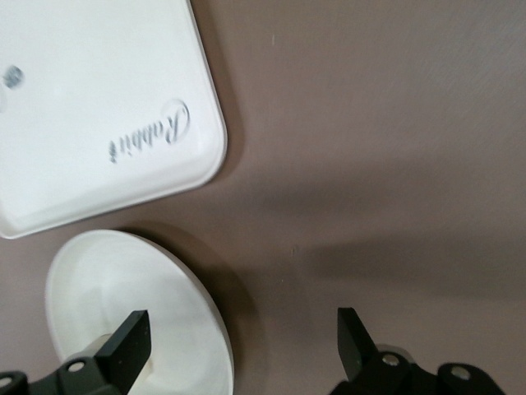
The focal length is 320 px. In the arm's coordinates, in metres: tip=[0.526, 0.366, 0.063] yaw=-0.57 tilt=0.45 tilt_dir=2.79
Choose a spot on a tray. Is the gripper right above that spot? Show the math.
Tray: at (83, 123)
Spot straight below the gripper: (286, 267)
Offset right in the picture ≈ -0.178 m
Offset up in the picture ≈ 0.101 m
Picture right, in the arm's axes = (cos(yaw), sin(yaw)) = (cos(-0.57), sin(-0.57)) = (0.842, -0.540)
Picture up, in the arm's axes = (-sin(yaw), cos(yaw)) = (0.540, 0.842)
Move = offset right × picture right + offset up × picture up = -0.178 × (0.842, -0.540) + 0.101 × (0.540, 0.842) = (-0.095, 0.181) m
New position = tip + move = (0.526, 0.366) + (-0.095, 0.181) = (0.431, 0.547) m
Length of the move = √((-0.095)² + 0.181²) = 0.204 m
Lined up (within 0.02 m)? 0.204 ≥ 0.02, so no
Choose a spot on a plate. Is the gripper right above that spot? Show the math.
Plate: at (115, 296)
Spot straight below the gripper: (286, 267)
Offset right in the picture ≈ -0.167 m
Offset up in the picture ≈ -0.056 m
Picture right, in the arm's axes = (cos(yaw), sin(yaw)) = (cos(-0.57), sin(-0.57)) = (0.842, -0.540)
Picture up, in the arm's axes = (-sin(yaw), cos(yaw)) = (0.540, 0.842)
Move = offset right × picture right + offset up × picture up = -0.167 × (0.842, -0.540) + (-0.056) × (0.540, 0.842) = (-0.171, 0.043) m
New position = tip + move = (0.526, 0.366) + (-0.171, 0.043) = (0.355, 0.409) m
Length of the move = √((-0.171)² + 0.043²) = 0.176 m
Lined up (within 0.02 m)? 0.176 ≥ 0.02, so no
